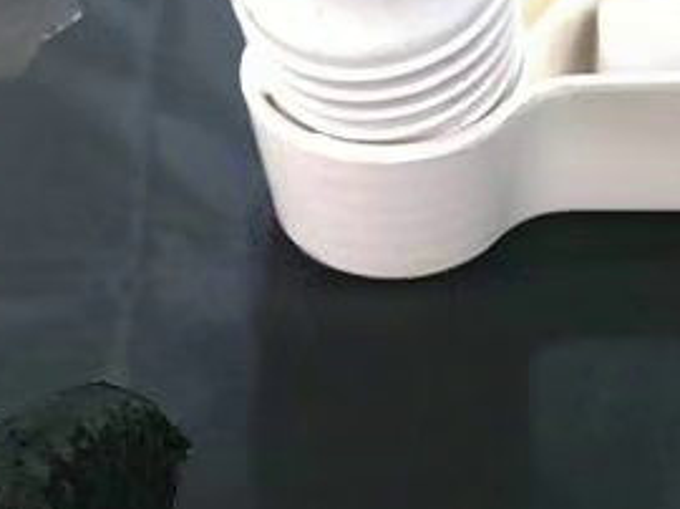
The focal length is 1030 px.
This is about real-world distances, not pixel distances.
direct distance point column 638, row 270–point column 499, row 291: 29 mm
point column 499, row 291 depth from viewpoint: 207 mm
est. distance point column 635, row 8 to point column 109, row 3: 140 mm
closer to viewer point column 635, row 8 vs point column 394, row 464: point column 394, row 464
